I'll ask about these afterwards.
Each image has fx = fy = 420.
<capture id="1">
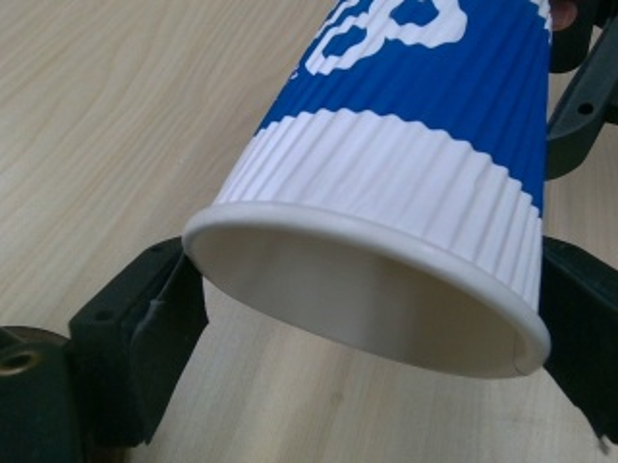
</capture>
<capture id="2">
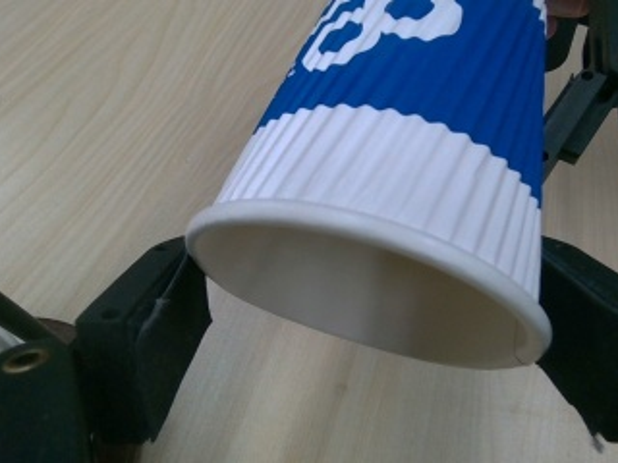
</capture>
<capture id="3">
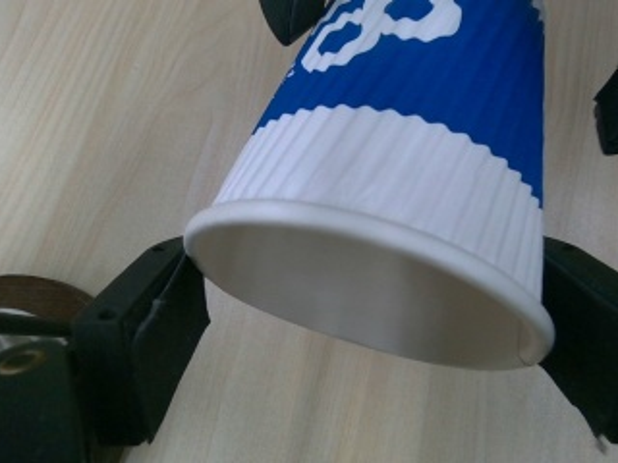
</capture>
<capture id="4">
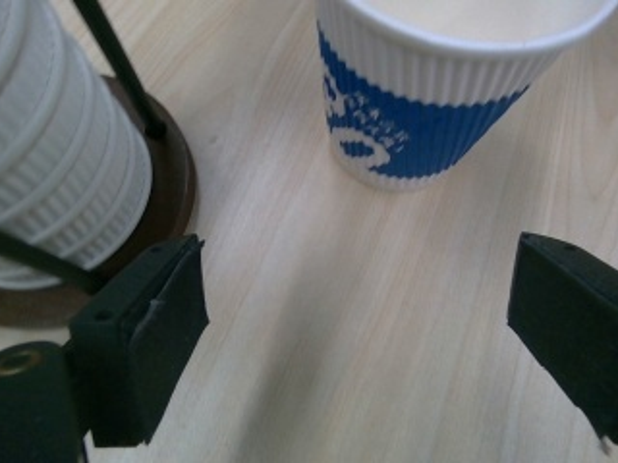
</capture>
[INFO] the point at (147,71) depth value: 19.7 cm
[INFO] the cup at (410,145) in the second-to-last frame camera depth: 5.7 cm
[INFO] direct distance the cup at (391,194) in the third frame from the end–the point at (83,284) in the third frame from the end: 20.5 cm
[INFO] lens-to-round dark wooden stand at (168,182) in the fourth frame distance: 16.4 cm
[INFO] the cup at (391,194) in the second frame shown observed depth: 5.3 cm
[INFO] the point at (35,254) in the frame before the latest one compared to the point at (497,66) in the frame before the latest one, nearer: the point at (497,66) in the frame before the latest one
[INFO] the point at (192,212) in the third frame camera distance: 19.6 cm
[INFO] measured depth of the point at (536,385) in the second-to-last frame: 16.7 cm
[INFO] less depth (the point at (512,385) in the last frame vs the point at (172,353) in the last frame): the point at (172,353) in the last frame
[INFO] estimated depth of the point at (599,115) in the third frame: 9.4 cm
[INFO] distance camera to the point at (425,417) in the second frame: 19.1 cm
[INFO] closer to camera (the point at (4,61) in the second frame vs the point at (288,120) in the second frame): the point at (288,120) in the second frame
